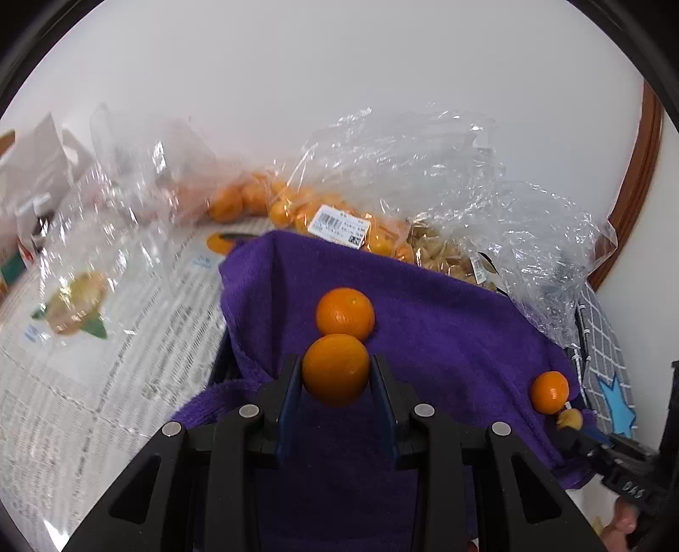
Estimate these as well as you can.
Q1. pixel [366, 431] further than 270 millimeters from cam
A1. no

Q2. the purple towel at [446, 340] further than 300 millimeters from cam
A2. no

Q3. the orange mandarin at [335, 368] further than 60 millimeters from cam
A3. yes

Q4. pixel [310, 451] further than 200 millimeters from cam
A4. no

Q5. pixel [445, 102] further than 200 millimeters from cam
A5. yes

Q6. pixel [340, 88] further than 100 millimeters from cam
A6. yes

